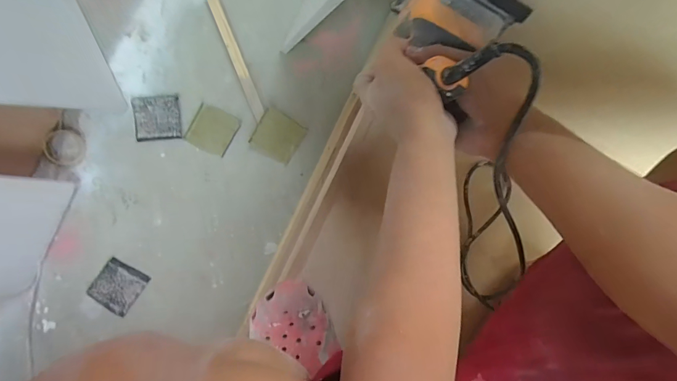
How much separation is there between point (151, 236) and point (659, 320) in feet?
3.256

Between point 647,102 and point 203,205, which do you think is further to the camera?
point 203,205

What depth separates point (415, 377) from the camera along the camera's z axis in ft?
0.762

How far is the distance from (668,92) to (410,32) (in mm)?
272

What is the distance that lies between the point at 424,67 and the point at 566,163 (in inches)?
5.28

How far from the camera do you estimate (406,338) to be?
0.239 m

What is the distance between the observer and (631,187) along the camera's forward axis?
0.247 metres

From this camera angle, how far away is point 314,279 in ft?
1.599

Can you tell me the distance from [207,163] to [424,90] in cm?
78.2

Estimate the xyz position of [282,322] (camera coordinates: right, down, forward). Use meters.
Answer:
(-0.074, 0.172, 0.457)

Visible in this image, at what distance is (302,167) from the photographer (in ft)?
3.172

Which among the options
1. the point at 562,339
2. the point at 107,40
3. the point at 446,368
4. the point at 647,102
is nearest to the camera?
the point at 446,368

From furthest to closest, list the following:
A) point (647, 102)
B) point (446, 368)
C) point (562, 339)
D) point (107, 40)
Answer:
1. point (107, 40)
2. point (647, 102)
3. point (562, 339)
4. point (446, 368)

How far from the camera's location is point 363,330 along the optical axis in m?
0.251

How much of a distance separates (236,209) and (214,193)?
0.074 metres

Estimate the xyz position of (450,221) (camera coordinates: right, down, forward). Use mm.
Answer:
(90, 24, 279)

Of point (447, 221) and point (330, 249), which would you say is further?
point (330, 249)

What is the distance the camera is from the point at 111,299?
91.8cm

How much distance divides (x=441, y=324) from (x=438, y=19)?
260 millimetres

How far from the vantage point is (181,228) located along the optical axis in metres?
0.933

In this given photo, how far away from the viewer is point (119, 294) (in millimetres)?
921

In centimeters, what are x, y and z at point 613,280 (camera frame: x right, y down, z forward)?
(19.9, 6.5, 25.2)

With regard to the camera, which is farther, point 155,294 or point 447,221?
point 155,294
